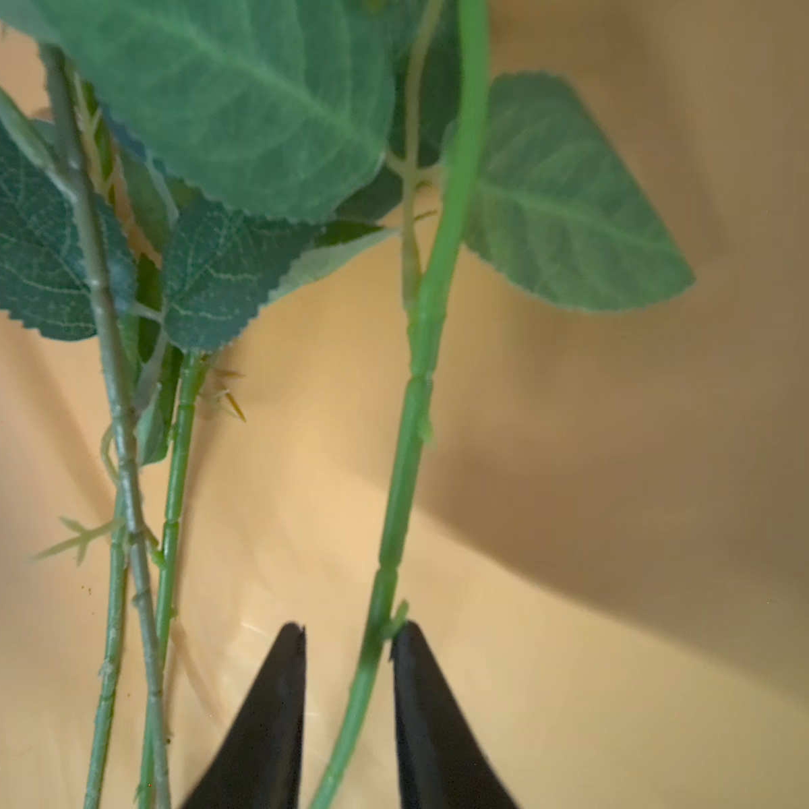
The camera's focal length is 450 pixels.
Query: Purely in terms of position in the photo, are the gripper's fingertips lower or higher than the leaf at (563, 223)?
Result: lower
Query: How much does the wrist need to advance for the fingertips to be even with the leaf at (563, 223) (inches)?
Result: 1.1 inches
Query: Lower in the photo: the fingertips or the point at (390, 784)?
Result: the point at (390, 784)
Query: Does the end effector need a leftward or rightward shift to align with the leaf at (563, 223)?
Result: right
